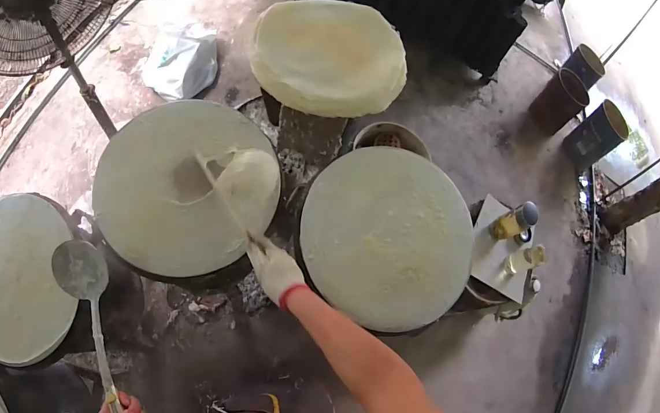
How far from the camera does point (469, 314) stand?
1.57m

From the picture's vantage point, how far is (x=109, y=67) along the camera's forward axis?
161.7cm

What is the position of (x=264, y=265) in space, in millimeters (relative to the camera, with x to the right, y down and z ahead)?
(-104, 97, 564)

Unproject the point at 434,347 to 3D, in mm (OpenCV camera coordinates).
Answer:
(467, 601, 1395)

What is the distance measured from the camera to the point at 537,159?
212.3cm

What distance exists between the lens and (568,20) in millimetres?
2819

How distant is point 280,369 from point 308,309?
3.386ft

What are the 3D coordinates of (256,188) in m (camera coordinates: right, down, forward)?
(-0.145, -0.036, 0.691)

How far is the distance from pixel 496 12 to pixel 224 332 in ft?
7.07

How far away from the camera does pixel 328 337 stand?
0.46m

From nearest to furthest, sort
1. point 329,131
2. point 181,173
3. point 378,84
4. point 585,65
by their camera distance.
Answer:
point 181,173 → point 378,84 → point 329,131 → point 585,65

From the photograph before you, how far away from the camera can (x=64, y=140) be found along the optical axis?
141.4 centimetres

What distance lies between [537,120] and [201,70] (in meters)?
2.29

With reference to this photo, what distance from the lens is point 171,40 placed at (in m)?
1.53

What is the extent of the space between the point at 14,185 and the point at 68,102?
57.2 cm

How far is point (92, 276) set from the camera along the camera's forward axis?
44.7 centimetres

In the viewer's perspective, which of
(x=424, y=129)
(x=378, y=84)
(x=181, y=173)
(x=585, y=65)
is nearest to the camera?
(x=181, y=173)

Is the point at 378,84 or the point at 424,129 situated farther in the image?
the point at 424,129

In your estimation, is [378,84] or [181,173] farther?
[378,84]

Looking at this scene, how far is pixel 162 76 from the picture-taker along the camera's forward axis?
5.025 feet

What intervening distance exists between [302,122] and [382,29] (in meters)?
0.34

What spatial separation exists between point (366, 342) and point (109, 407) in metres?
0.34
